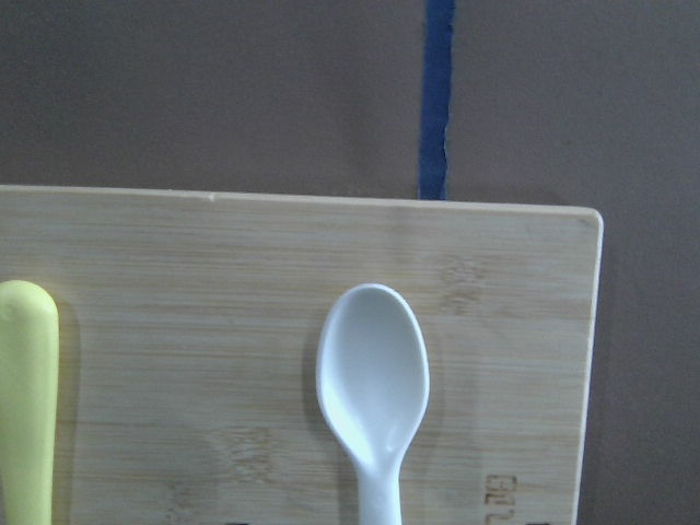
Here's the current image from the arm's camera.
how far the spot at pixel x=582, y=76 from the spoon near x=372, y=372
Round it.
0.12 m.

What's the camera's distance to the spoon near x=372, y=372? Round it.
0.15 m.

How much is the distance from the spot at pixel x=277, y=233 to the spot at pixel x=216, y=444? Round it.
0.07 m.

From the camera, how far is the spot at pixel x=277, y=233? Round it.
0.16 m.

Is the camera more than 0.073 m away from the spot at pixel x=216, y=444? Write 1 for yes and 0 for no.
1

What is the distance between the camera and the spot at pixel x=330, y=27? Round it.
0.16 m.

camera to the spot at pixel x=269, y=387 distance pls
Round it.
0.16 m.

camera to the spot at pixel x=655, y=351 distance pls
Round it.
0.17 m.

